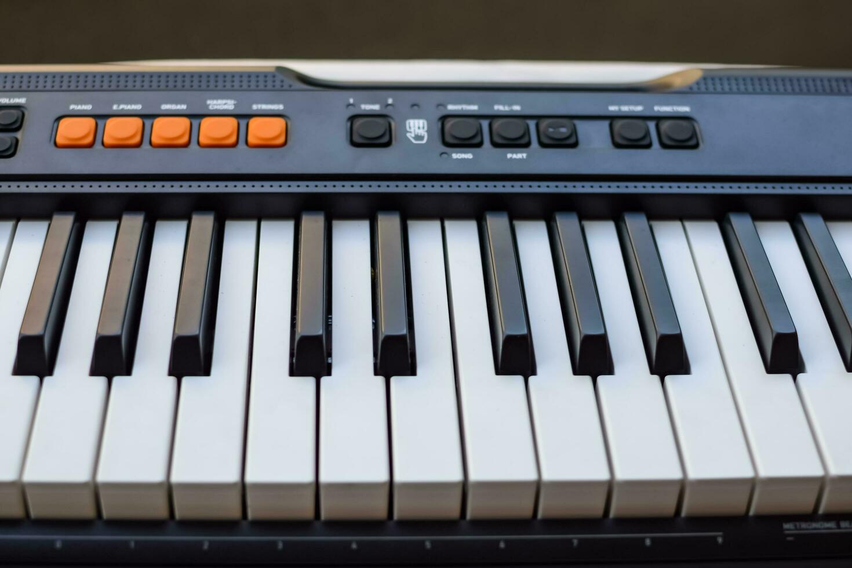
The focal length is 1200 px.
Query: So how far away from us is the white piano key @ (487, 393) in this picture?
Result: 33.2 cm
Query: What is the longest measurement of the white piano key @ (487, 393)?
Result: 8.2 cm
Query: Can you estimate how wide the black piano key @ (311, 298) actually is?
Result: 0.9 cm
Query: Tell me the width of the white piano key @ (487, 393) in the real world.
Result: 1.7 cm
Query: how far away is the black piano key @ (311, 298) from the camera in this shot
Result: 34.8 cm
